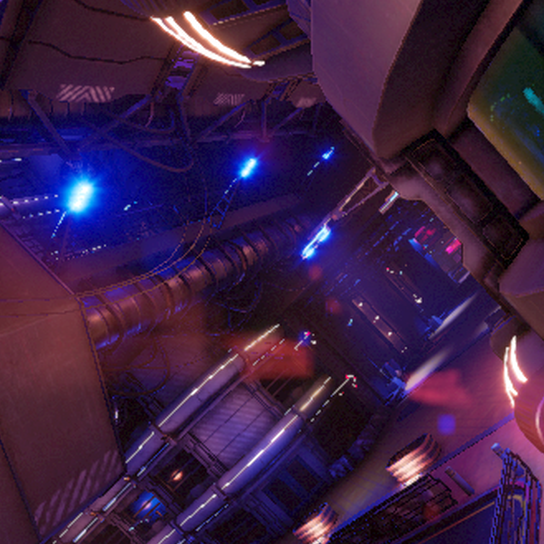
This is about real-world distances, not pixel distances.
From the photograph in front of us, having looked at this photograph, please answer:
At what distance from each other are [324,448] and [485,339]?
37.3 ft

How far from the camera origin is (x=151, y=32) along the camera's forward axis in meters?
11.7

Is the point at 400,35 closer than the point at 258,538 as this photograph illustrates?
Yes

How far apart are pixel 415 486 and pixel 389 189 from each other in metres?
17.1

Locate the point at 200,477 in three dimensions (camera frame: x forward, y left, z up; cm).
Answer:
(2993, 404, -1189)

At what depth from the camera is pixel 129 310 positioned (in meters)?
17.5

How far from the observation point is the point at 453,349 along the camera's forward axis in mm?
32374

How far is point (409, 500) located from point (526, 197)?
1249 cm

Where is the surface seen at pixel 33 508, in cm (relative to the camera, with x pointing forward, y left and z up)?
(1241, 537, -549)

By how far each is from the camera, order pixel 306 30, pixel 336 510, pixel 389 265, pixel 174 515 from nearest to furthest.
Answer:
pixel 306 30 → pixel 336 510 → pixel 174 515 → pixel 389 265

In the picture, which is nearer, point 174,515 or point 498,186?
point 498,186

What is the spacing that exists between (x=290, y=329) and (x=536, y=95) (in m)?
30.7

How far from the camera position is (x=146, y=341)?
29.7 meters

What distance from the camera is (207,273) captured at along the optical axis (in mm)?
21067

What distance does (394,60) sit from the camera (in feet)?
10.8

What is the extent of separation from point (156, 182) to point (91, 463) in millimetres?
21646

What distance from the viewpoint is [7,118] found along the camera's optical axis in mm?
13168

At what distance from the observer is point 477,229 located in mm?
5237

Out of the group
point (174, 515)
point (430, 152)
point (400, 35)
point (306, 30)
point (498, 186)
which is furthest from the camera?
point (174, 515)

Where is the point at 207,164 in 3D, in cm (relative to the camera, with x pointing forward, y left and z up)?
(3403, 341, 588)

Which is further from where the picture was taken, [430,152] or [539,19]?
[430,152]

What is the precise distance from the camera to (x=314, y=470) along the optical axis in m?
28.5

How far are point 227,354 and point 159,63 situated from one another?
19127 mm
